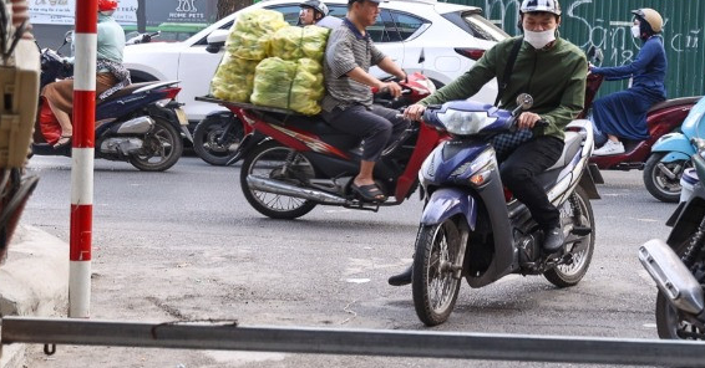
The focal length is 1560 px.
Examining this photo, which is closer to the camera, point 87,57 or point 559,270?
point 87,57

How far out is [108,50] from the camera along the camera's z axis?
53.5ft

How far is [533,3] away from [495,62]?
1.28 feet

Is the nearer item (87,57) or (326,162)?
(87,57)

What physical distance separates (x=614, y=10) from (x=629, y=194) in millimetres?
10528

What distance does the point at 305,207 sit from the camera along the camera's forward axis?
11899 millimetres

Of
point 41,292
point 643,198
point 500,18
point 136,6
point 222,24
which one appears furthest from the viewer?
point 136,6

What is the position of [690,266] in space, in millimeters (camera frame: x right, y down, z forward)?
(1488, 367, 6772)

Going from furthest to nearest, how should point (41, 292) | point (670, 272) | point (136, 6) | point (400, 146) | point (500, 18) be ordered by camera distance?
point (136, 6)
point (500, 18)
point (400, 146)
point (41, 292)
point (670, 272)

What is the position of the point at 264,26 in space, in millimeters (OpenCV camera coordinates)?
(-671, -1211, 12051)

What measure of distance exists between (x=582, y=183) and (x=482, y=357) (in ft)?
13.8

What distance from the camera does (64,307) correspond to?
7.84 meters

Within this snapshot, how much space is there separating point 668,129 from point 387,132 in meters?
4.44

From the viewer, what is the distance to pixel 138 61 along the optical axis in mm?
18529

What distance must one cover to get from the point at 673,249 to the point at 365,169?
4797 millimetres

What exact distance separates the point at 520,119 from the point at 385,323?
127 centimetres

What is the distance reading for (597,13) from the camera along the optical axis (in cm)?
2471

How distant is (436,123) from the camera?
8.03 metres

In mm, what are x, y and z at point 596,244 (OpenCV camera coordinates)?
(1715, 428, 10899)

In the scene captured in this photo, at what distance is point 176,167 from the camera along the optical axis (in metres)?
16.1

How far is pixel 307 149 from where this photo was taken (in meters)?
11.6

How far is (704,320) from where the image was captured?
21.2 feet

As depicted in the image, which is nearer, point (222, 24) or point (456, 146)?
point (456, 146)
